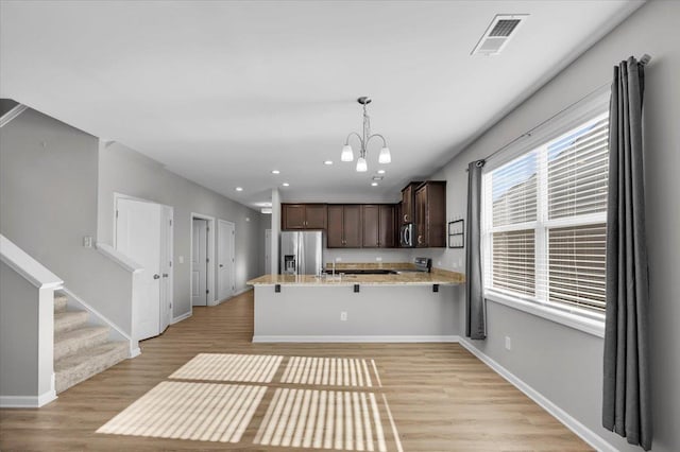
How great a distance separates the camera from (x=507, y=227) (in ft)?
12.5

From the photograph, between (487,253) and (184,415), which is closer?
(184,415)

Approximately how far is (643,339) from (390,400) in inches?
76.1

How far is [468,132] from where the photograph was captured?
163 inches

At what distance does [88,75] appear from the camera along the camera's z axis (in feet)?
9.00

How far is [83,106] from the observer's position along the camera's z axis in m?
3.37

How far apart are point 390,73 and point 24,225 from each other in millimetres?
4457

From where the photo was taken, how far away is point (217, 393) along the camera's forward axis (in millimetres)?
3359

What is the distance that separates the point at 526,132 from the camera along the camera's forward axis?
3299mm

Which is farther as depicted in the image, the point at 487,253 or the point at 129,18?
the point at 487,253

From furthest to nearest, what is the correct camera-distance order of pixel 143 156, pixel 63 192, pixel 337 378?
1. pixel 143 156
2. pixel 63 192
3. pixel 337 378

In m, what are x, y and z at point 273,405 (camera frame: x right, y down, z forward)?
(-0.54, 1.46, 3.10)

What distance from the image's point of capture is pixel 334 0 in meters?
1.90

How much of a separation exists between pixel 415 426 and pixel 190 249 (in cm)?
549

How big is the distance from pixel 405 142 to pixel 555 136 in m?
1.87

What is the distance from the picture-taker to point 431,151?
4.93 metres

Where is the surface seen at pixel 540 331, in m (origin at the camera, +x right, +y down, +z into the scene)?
(1.63, 0.86, 3.10)

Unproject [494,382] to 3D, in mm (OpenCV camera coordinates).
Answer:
(1472, 1493, 3627)

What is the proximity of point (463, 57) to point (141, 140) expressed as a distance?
11.9ft

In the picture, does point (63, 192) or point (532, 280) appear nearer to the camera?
point (532, 280)

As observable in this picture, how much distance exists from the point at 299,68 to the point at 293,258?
220 inches

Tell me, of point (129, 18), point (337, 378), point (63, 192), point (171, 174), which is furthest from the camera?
point (171, 174)

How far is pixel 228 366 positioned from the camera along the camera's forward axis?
4.12m
